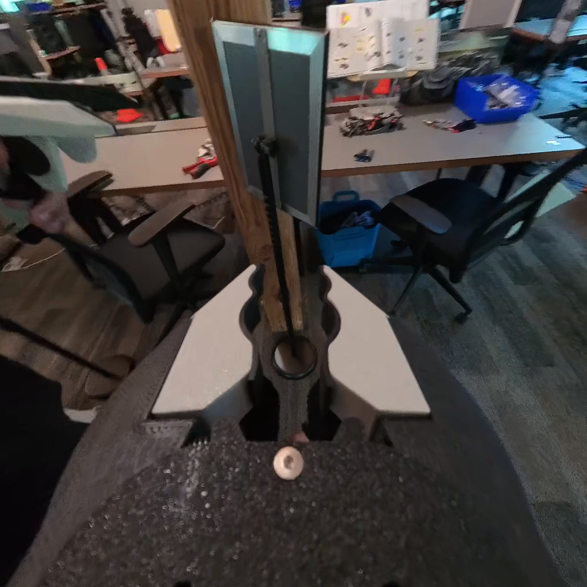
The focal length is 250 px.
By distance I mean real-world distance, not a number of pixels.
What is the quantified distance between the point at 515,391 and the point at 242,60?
1.576 meters

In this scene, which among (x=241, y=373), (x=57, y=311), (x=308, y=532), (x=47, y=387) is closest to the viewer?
(x=308, y=532)

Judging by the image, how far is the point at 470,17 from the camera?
1.314 m

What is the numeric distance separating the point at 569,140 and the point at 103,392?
2.371 meters

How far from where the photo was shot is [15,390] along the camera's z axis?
0.238 meters

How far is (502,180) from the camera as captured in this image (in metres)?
1.127

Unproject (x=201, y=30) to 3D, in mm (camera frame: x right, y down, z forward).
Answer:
(-174, -496, 465)

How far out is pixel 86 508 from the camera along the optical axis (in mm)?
47

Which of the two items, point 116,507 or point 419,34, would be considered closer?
point 116,507

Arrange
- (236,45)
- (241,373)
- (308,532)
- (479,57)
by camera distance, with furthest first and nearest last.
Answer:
(479,57) > (236,45) > (241,373) > (308,532)

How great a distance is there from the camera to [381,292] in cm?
153.0

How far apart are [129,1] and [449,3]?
5.601 meters

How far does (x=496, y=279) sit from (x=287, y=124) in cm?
168.0

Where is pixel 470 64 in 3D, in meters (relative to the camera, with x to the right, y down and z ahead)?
(0.847, -1.099, 1.182)

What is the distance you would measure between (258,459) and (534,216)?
1487mm

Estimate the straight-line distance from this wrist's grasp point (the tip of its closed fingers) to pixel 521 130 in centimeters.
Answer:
150.5

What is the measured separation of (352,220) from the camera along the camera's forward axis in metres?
1.554

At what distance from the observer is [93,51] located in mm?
4549

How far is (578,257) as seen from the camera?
1562mm

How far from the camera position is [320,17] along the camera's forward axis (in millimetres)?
3389

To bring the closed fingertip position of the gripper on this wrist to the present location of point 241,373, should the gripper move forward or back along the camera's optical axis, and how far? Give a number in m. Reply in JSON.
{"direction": "back", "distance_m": 0.079}

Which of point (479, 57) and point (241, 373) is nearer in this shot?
point (241, 373)

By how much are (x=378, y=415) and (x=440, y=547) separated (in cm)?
2.5

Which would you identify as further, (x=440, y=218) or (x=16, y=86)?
(x=440, y=218)

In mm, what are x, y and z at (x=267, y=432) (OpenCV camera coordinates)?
(-116, 611, 1083)

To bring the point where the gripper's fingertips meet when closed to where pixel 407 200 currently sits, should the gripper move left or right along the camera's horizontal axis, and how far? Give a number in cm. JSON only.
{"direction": "right", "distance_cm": 44.6}

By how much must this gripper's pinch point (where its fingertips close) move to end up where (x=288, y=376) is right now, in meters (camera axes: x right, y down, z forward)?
(-0.026, 0.432, 1.088)
